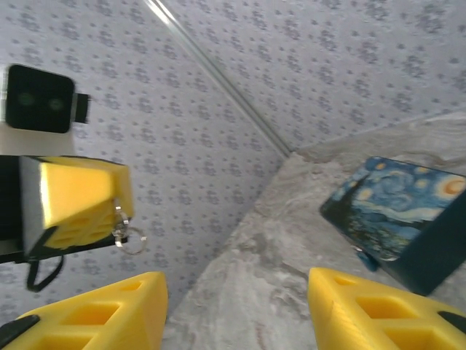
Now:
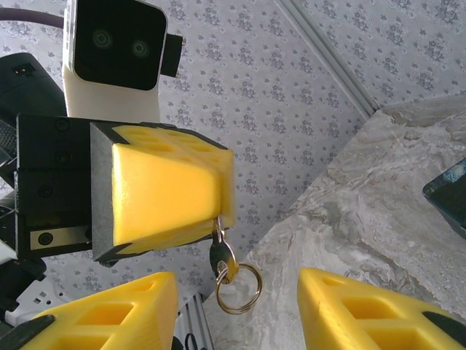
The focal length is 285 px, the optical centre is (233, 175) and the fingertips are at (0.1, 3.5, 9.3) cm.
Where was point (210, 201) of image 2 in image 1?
[108, 189]
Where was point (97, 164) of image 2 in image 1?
[26, 183]
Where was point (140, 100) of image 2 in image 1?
[60, 142]
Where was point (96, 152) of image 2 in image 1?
[26, 174]
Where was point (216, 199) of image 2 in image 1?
[112, 188]
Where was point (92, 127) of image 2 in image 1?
[22, 158]
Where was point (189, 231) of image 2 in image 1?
[99, 217]
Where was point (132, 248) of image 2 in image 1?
[57, 237]
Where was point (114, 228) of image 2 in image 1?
[44, 216]
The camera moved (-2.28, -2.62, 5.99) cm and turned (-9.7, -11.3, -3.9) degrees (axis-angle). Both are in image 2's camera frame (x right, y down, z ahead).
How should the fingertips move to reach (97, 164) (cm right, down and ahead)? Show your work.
In image 1: (26, 183)
Lens distortion: small
With the camera's turn undone = (26, 183) rotated by (9.7, 11.3, 3.9) degrees = (102, 125)
Shift in y = 125 − 164 = -39 px
Pixels from centre = 125 − 175 = -50 px
Depth = (focal length × move down − pixels from centre × move ahead) / shift = (285 × (-2.62) − (-50) × 5.99) / (-39) = (-746.7 − (-299.5)) / (-39) = -447.2 / (-39) = 11.5 cm
Right of the camera = (x − centre x) × depth / focal length = (97 − 233) × 11.5 / 285 = -5.5 cm
Down from the camera = (y − centre y) × depth / focal length = (164 − 175) × 11.5 / 285 = -0.4 cm
From the fingertips = (right, down, depth) − fingertips = (-5.5, -0.4, 11.5) − (0.1, 3.5, 9.3) = (-5.6, -3.9, 2.2) cm
Is that point where the fingertips would close? no
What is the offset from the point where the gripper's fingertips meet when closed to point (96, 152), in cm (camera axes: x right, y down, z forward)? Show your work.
In image 1: (26, 174)
Lens distortion: small
With the camera's turn undone = (26, 174) rotated by (9.7, 11.3, 3.9) degrees = (101, 117)
Shift in y = 117 − 152 = -35 px
Pixels from centre = 117 − 175 = -58 px
Depth = (focal length × move down − pixels from centre × move ahead) / shift = (285 × (-2.62) − (-58) × 5.99) / (-35) = (-746.7 − (-347.42)) / (-35) = -399.28 / (-35) = 11.4 cm
Right of the camera = (x − centre x) × depth / focal length = (96 − 233) × 11.4 / 285 = -5.5 cm
Down from the camera = (y − centre y) × depth / focal length = (152 − 175) × 11.4 / 285 = -0.9 cm
From the fingertips = (right, down, depth) − fingertips = (-5.5, -0.9, 11.4) − (0.1, 3.5, 9.3) = (-5.6, -4.4, 2.1) cm
Is that point where the fingertips would close? no
